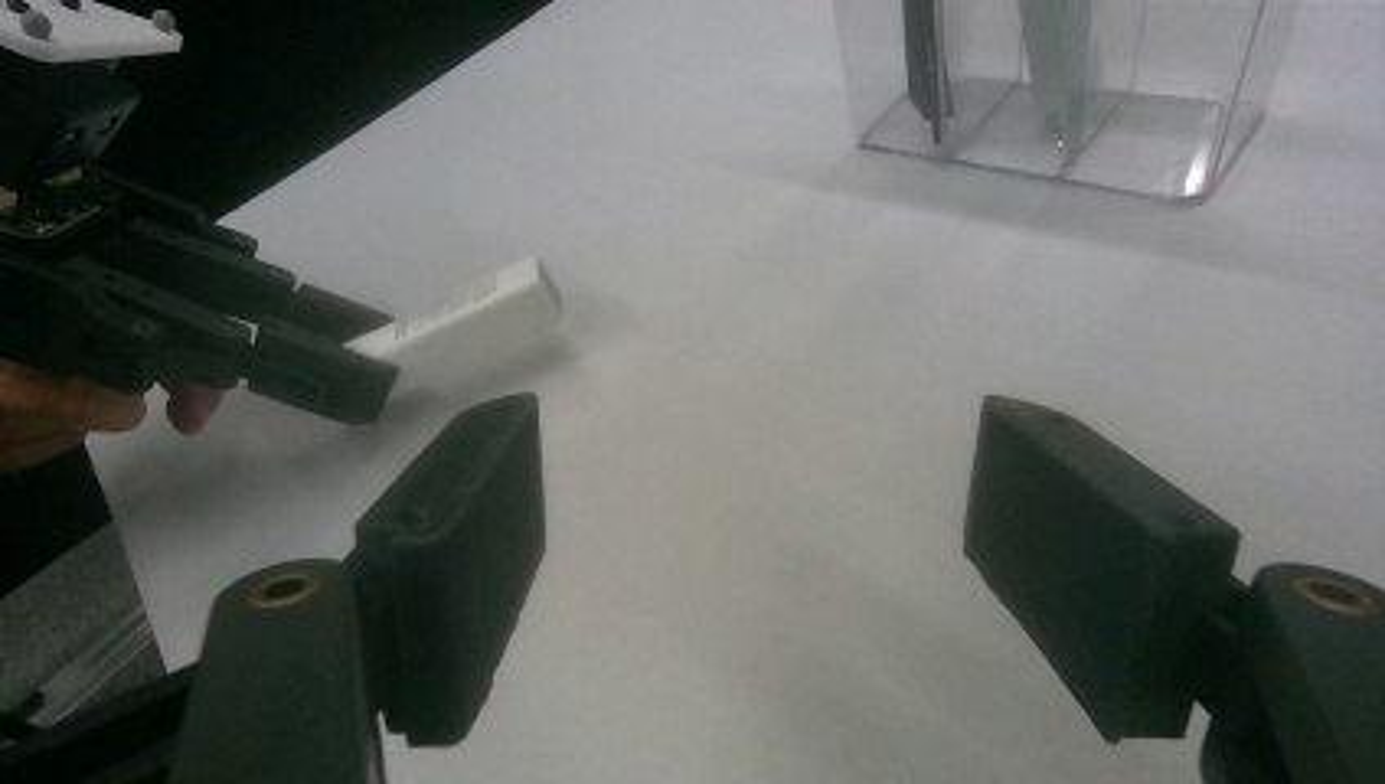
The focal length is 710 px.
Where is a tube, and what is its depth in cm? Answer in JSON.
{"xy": [465, 308], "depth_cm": 23.3}
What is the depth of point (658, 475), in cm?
20.8
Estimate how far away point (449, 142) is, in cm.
41.6
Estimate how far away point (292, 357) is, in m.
0.218
